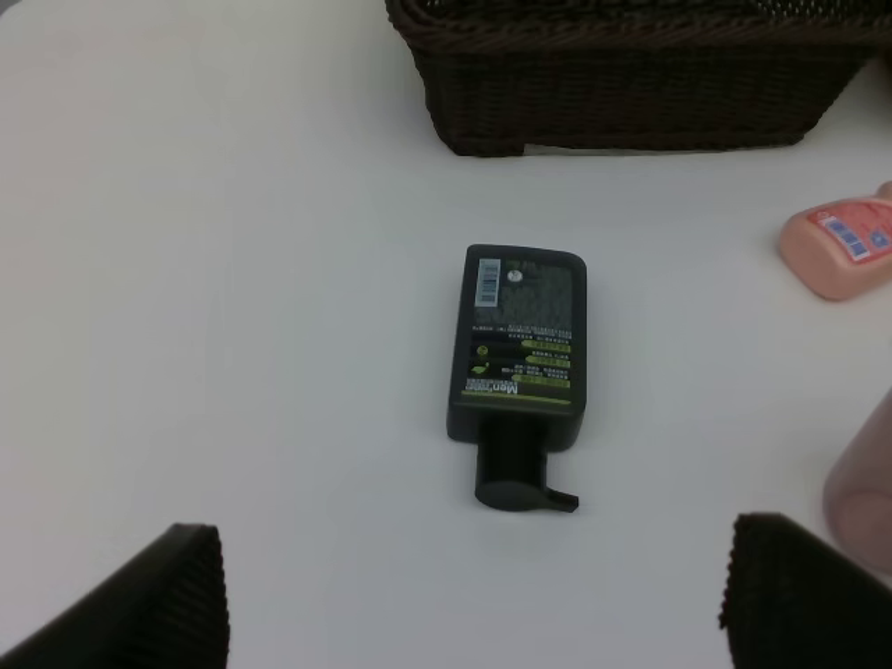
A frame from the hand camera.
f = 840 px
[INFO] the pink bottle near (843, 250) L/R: Right
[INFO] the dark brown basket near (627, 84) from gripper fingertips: 40.1 cm
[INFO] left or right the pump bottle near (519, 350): Right
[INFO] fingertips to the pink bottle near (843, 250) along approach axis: 32.5 cm
